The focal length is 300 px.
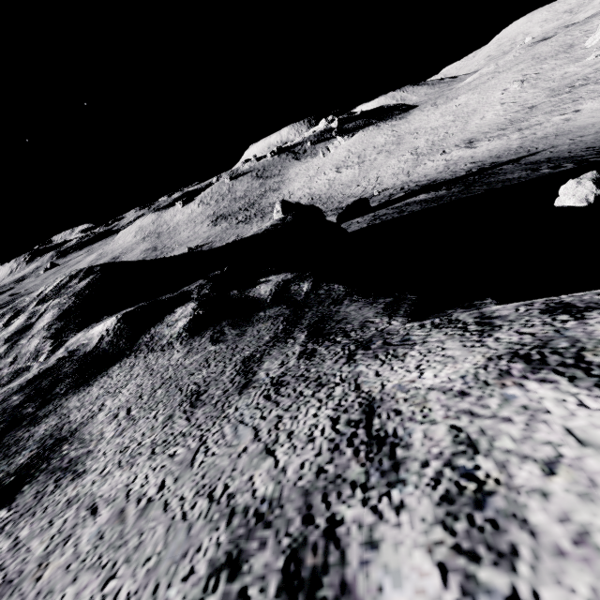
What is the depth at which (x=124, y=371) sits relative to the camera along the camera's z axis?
9.62 feet

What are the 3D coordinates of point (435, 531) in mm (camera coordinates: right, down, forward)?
(349, 596, 773)

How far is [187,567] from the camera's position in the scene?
945 mm

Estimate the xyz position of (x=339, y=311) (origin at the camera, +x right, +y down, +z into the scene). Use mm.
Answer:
(347, 102, 2613)

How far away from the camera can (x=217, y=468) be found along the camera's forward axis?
131 centimetres

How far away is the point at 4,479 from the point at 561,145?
25.9m

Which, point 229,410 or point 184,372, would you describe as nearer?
point 229,410

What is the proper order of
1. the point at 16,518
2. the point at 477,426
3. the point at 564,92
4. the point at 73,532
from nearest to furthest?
the point at 477,426
the point at 73,532
the point at 16,518
the point at 564,92

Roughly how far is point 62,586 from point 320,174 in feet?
243

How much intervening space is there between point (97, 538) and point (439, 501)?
1.33 meters

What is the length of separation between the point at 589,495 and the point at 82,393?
344cm

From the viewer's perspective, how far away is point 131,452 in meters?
1.69

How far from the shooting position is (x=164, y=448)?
5.28ft

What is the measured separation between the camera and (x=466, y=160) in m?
26.7

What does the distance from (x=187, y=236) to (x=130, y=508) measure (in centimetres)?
8014

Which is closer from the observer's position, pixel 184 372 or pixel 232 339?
pixel 184 372

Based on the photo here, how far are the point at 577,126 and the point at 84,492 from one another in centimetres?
3161

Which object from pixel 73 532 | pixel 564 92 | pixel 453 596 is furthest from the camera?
pixel 564 92

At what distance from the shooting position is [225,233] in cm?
5788

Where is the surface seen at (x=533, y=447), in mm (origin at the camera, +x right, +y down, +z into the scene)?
(659, 416, 845)

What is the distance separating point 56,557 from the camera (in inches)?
47.5

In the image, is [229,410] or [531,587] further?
[229,410]

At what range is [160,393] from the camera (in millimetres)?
2244
